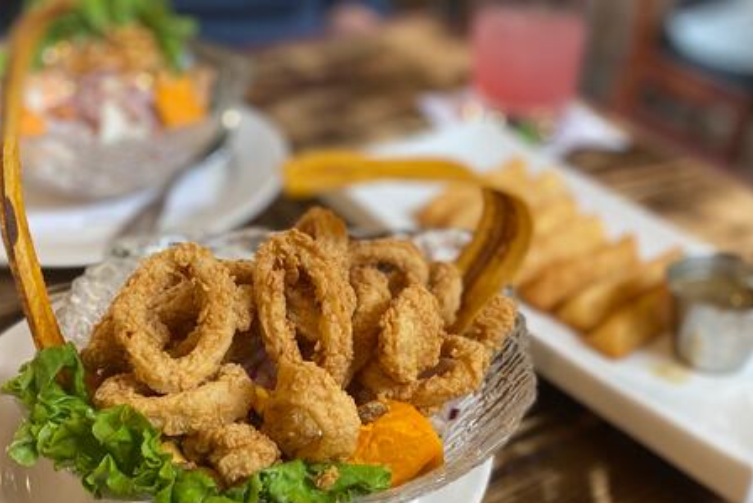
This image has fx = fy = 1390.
the fried seafood piece at 184,404 span - 2.6 inches
the green herb garnish at 150,466 depth (from camera) - 21.8 inches
the fried seafood piece at 184,404 → the green herb garnish at 150,466 length - 1.2 inches
farther one between the blurred background plate at 84,226 and the long fried plantain chip at 486,238 - the blurred background plate
